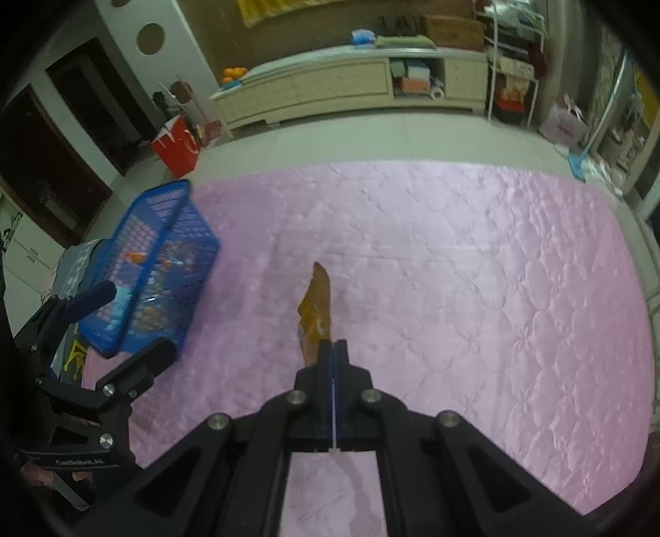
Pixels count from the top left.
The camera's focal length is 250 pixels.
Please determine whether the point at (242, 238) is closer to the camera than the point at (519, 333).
No.
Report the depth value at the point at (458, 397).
22.7cm.
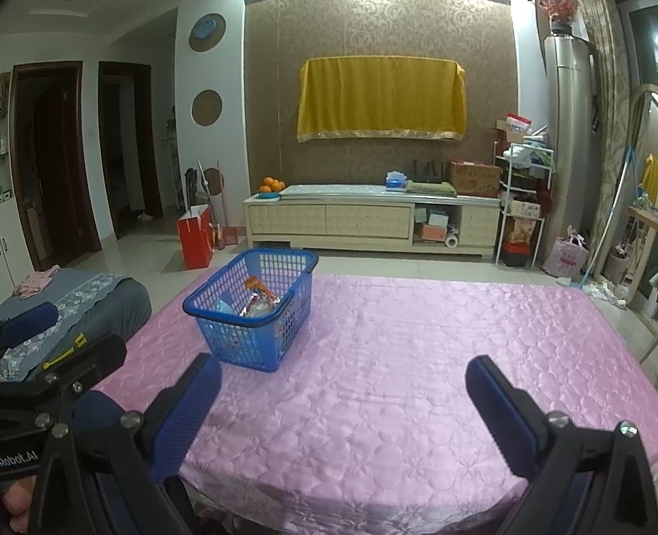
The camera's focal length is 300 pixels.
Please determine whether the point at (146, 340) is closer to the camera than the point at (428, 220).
Yes.
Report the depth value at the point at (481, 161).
185.3cm.
